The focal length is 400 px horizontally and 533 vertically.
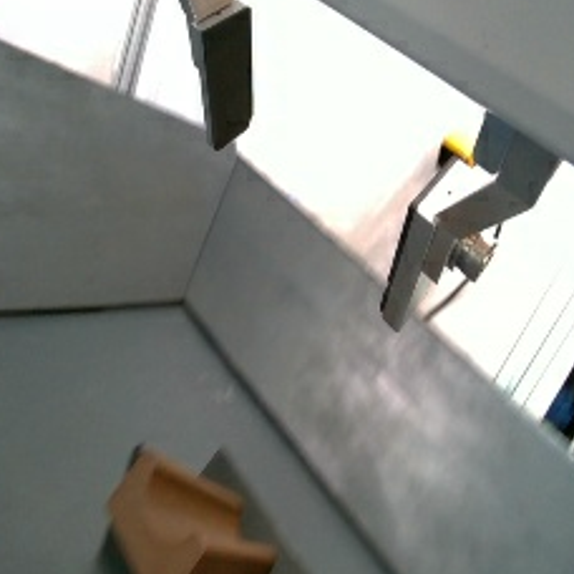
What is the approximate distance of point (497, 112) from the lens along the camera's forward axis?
71mm

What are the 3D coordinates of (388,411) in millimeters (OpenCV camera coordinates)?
(117, 107, 453)

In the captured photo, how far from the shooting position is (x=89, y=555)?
264mm

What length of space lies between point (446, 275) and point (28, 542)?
21.33 inches

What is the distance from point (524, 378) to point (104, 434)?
1.578 ft

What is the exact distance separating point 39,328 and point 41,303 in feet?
0.066

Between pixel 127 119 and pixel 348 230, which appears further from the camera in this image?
pixel 348 230

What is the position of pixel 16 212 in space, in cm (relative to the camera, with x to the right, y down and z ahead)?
(-26.7, -5.5, 37.9)

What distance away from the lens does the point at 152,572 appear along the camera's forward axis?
16.9 centimetres

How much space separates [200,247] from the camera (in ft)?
1.893

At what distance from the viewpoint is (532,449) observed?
1.389ft

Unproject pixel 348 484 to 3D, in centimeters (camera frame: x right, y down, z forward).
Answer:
(6.6, 15.9, 42.3)

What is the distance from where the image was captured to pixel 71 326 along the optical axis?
40.8cm

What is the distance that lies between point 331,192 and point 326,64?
0.559ft

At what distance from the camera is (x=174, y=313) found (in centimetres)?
52.5

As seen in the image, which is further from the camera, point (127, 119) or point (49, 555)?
point (127, 119)

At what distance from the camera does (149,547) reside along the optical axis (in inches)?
6.81

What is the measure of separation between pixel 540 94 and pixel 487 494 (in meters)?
0.425

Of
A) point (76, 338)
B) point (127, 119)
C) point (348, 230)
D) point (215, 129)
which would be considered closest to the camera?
point (215, 129)

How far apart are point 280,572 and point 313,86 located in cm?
57.4

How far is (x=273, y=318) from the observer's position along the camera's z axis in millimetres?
517

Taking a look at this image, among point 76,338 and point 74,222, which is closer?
point 76,338

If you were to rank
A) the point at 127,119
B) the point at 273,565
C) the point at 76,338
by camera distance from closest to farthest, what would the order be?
1. the point at 273,565
2. the point at 76,338
3. the point at 127,119
